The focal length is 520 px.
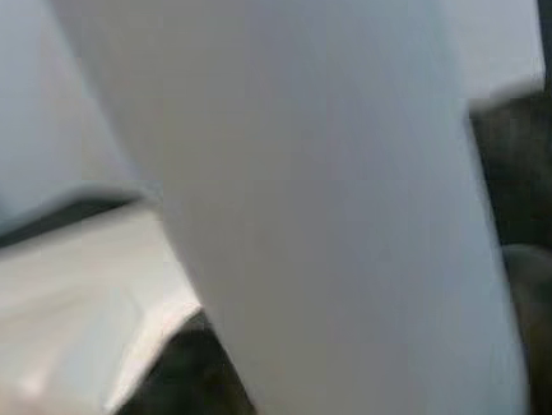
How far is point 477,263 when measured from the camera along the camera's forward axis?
0.057m

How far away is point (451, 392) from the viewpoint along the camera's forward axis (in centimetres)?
5.6

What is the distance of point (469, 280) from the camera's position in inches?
2.20

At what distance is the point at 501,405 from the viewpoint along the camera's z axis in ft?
0.190

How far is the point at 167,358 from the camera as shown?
0.066 metres

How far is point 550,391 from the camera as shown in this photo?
54 mm

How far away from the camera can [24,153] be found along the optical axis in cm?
86.9

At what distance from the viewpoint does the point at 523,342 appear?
0.195 feet

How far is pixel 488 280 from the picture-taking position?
0.190ft
